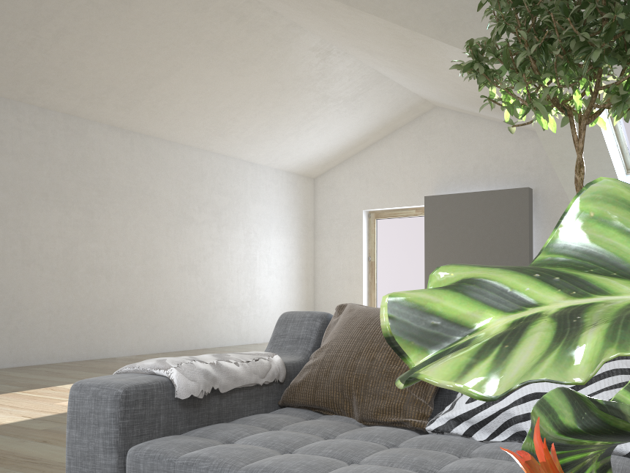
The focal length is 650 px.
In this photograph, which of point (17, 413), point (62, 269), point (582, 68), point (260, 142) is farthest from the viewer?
point (260, 142)

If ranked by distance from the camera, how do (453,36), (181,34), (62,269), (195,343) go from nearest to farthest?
(453,36), (181,34), (62,269), (195,343)

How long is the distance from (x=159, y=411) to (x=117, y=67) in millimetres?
6137

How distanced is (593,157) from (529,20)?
16.8 feet

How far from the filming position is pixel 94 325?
302 inches

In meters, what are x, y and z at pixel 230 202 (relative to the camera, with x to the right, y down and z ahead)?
(-1.22, -0.49, 9.68)

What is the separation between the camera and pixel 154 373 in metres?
1.66

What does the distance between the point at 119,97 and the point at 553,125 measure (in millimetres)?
6150

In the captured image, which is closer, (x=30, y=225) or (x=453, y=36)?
(x=453, y=36)

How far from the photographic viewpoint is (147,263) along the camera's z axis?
329 inches

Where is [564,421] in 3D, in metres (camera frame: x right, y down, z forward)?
(0.09, 0.07, 0.22)

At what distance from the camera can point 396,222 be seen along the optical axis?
10678 mm

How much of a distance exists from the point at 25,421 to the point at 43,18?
151 inches

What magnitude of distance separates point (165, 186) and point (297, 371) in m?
6.99

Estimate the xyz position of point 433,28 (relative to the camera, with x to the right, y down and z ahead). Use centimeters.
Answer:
(101, -176, 555)

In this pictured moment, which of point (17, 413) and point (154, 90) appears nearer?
point (17, 413)

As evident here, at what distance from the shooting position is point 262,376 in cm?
188

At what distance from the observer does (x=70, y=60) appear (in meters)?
6.77

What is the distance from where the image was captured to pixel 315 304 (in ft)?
36.9

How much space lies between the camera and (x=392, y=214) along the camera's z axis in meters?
10.7

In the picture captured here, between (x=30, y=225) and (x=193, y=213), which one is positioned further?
(x=193, y=213)

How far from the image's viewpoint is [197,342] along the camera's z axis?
8985 mm

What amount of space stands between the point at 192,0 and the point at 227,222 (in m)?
3.75
